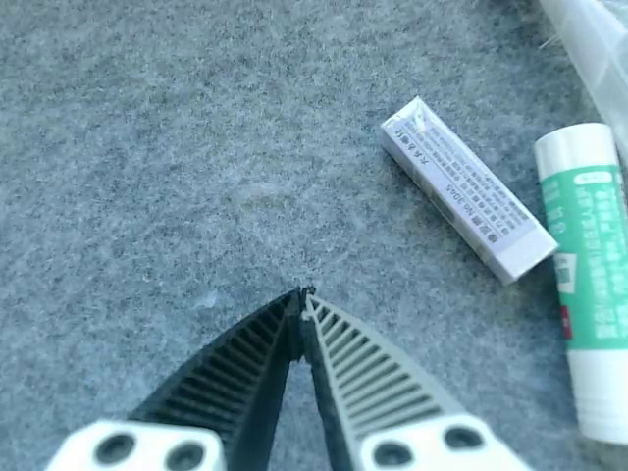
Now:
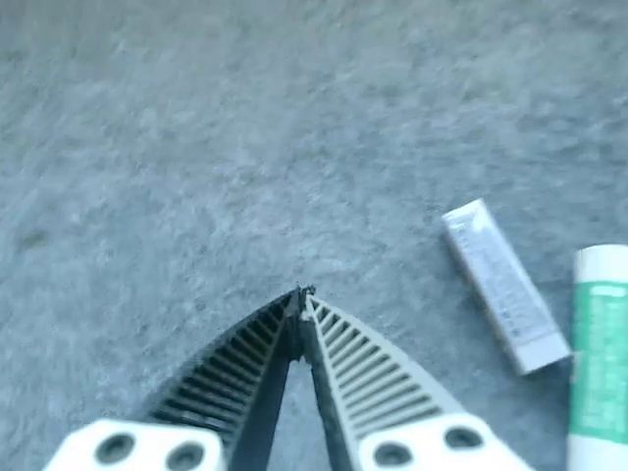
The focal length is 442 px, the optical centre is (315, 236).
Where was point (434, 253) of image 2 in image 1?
[377, 164]
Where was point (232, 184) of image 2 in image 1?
[140, 109]
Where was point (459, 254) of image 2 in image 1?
[404, 162]
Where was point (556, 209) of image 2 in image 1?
[510, 100]
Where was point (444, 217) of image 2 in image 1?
[386, 122]
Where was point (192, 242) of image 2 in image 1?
[100, 180]
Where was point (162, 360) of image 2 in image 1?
[78, 317]
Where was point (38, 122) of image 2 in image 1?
out of view
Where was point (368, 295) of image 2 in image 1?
[306, 219]
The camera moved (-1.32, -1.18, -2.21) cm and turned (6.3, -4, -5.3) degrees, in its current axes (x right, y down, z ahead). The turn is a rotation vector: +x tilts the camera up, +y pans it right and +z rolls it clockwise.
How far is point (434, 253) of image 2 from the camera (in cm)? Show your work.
Match in image 1: (377, 164)
Lens distortion: small
Without the rotation = (377, 164) rotated by (-6.3, 4, 5.3) degrees = (412, 220)
Shift in y = 220 − 253 = -33 px
Pixels from centre = 220 − 236 = -16 px
Depth = (focal length × move down − pixels from centre × move ahead) / shift = (442 × (-1.18) − (-16) × (-2.21)) / (-33) = (-521.56 − 35.36) / (-33) = -556.92 / (-33) = 16.9 cm
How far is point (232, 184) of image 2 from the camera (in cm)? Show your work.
Match in image 1: (140, 109)
Lens distortion: small
Without the rotation = (140, 109) rotated by (-6.3, 4, 5.3) degrees = (188, 149)
Shift in x = 188 − 232 = -44 px
Pixels from centre = 188 − 315 = -127 px
Depth = (focal length × move right − pixels from centre × move ahead) / shift = (442 × (-1.32) − (-127) × (-2.21)) / (-44) = (-583.44 − 280.67) / (-44) = -864.11 / (-44) = 19.6 cm
